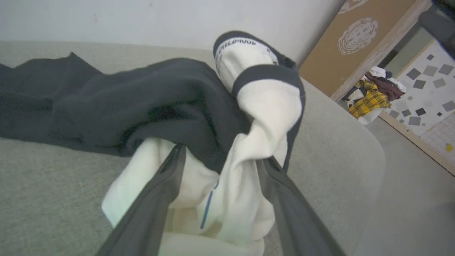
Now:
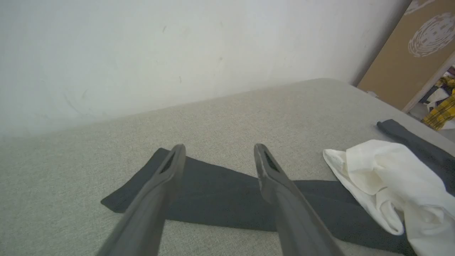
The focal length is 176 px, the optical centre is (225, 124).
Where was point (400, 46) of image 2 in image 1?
[331, 41]
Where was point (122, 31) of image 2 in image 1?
out of view
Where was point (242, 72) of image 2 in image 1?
[178, 31]
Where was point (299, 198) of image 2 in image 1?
on the gripper
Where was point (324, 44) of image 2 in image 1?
[267, 25]
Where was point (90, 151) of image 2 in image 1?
out of view
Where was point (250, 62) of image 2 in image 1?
[187, 21]
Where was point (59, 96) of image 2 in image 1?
out of view
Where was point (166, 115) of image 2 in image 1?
[57, 46]
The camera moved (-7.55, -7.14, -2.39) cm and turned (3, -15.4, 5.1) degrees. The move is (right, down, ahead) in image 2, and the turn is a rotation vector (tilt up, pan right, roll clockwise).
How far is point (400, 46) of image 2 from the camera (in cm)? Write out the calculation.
In image 1: (331, 41)
Lens distortion: too large to triangulate
Depth by eye ≈ 69.2 cm
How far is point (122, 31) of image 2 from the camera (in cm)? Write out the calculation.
In image 1: out of view, so can't triangulate
Depth by eye ≈ 36.1 cm
